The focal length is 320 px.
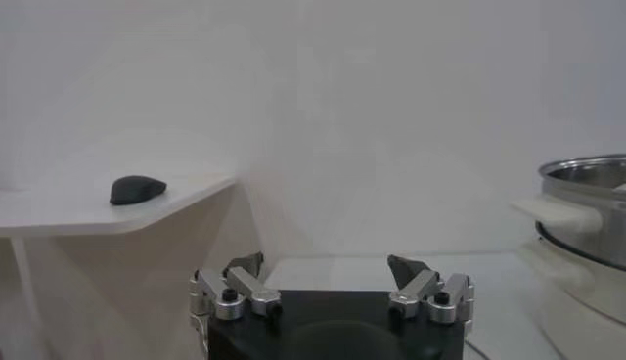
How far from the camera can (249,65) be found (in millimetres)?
663

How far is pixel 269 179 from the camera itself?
0.712 m

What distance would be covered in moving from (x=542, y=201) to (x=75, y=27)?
2.996ft

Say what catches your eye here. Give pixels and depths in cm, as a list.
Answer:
- black mouse (136,188): 51.4 cm

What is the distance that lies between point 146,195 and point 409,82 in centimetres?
52.1

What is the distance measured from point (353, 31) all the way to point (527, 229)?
0.536 m

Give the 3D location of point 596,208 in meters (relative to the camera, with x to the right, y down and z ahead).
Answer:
(0.274, 0.027, 0.310)

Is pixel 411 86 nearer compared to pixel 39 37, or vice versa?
pixel 411 86

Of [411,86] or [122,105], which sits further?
[122,105]

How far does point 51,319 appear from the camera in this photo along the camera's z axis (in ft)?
2.881

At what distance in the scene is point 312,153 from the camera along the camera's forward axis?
0.686 m

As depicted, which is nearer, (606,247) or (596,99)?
(606,247)

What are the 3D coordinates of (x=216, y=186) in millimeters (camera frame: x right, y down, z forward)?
(-189, 10, 622)

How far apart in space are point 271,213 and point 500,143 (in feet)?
1.634

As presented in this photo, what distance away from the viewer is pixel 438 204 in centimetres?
67.5

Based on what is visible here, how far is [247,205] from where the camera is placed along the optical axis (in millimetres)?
732

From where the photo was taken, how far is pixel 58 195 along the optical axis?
2.200 ft

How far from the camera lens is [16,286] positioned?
848 millimetres
